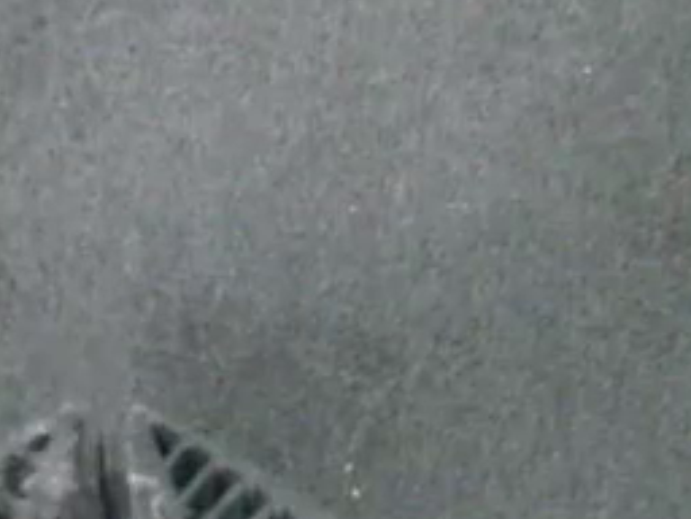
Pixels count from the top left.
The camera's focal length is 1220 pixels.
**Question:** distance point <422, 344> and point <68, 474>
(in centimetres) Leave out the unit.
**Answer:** 5.1

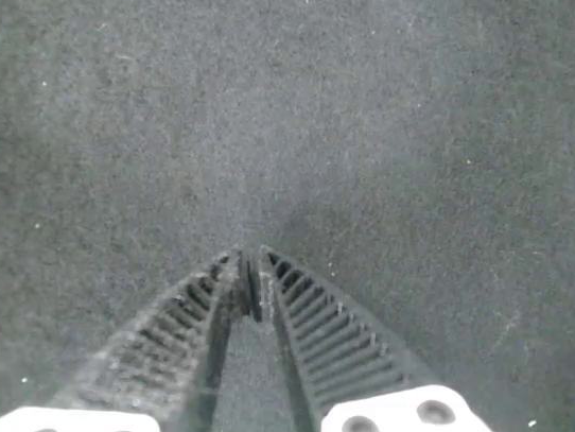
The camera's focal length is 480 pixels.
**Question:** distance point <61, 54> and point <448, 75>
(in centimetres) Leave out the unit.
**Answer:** 12.0

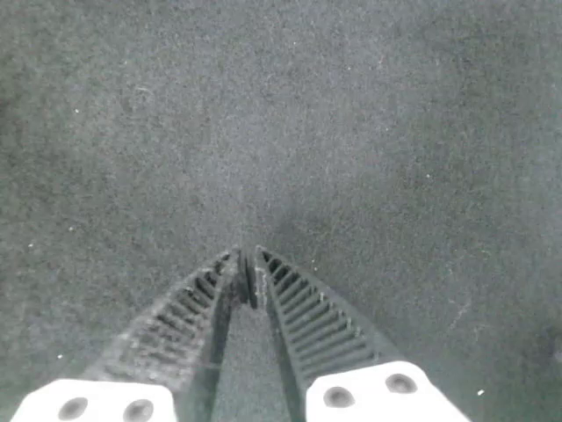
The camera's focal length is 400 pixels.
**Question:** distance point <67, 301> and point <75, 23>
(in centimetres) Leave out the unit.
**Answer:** 10.1

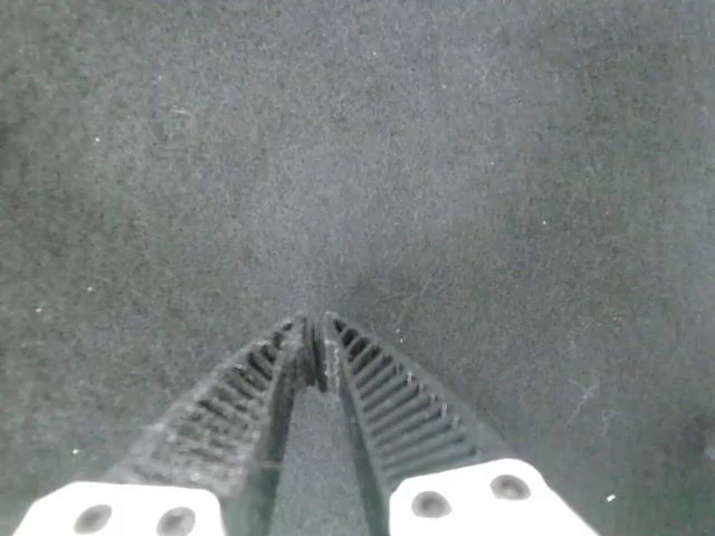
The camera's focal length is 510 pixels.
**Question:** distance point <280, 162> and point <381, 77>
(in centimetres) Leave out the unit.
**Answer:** 3.9

